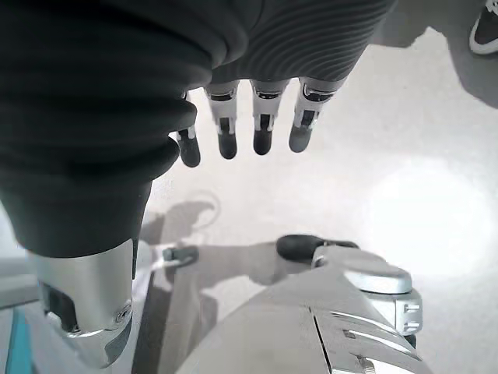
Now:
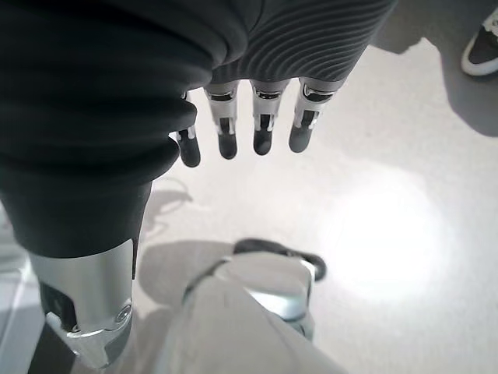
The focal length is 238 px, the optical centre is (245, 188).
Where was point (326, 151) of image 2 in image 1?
[347, 149]
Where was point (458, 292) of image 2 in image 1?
[492, 262]
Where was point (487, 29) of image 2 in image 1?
[489, 10]
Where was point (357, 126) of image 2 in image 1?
[374, 121]
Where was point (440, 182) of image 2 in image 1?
[462, 162]
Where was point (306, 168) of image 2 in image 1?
[331, 167]
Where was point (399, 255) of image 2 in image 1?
[430, 234]
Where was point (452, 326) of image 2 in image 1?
[489, 294]
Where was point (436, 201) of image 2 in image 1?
[459, 180]
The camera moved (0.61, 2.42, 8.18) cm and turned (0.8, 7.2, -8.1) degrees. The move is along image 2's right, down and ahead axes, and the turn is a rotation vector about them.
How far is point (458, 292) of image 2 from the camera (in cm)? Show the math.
Same point in image 1: (492, 262)
Lens distortion: small
Without the rotation = (492, 262) rotated by (-0.8, -7.2, 8.1) degrees = (427, 286)
Disparity in x = 427 − 458 = -31 px
Pixels from centre = 427 − 245 = 182 px
Depth = (focal length × move right − pixels from centre × move ahead) ÷ disparity = (238 × 0.61 − 182 × 8.18) ÷ (-31) = (145.18 − 1488.76) ÷ (-31) = -1343.58 ÷ (-31) = 43.3 cm
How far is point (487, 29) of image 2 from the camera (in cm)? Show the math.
Same point in image 1: (489, 10)
Lens distortion: too large to triangulate
Depth ≈ 44.8 cm
